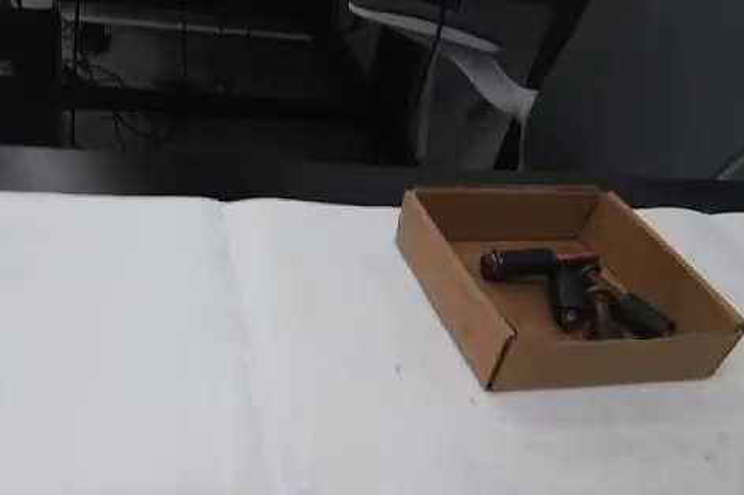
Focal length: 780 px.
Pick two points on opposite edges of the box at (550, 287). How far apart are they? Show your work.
Physical size ~ 16.7 cm
Opposite edges: (423, 290), (709, 284)
Size in pixels = sqrt((709 - 423)**2 + (290 - 284)**2) = 286 px
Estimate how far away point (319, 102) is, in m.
2.29
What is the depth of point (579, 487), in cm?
38.0
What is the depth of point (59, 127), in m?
1.75
